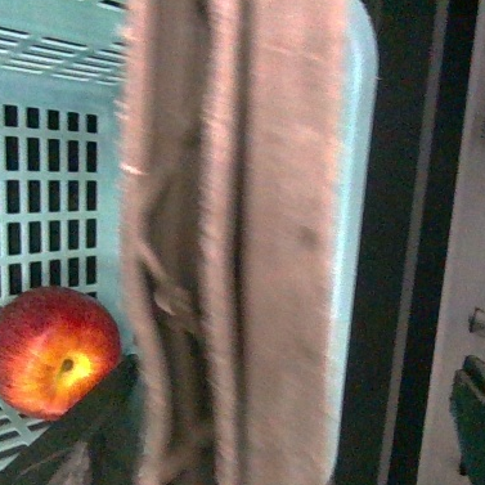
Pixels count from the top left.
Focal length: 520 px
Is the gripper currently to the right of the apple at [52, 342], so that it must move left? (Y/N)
Y
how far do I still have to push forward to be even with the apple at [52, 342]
approx. 15.8 centimetres
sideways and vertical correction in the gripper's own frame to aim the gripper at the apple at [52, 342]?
left: 12.6 centimetres / down: 12.2 centimetres
